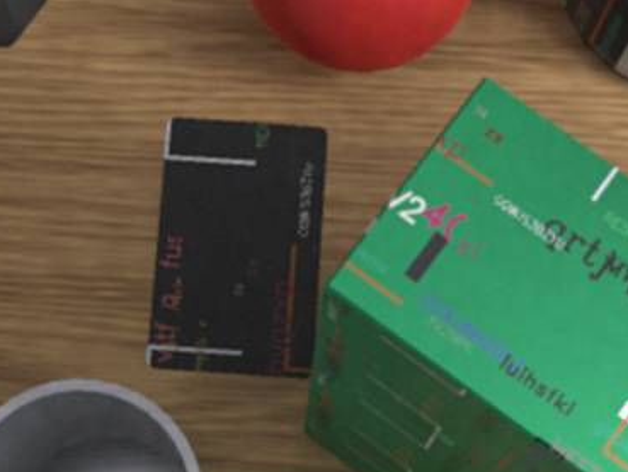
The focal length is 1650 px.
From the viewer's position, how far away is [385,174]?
1.812 ft

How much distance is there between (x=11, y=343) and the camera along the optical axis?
534 millimetres

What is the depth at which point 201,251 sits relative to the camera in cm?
54.3

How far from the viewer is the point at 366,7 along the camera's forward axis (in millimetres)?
503

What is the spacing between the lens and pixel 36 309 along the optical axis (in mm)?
537

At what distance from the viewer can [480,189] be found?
1.118 feet

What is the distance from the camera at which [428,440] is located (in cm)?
40.1
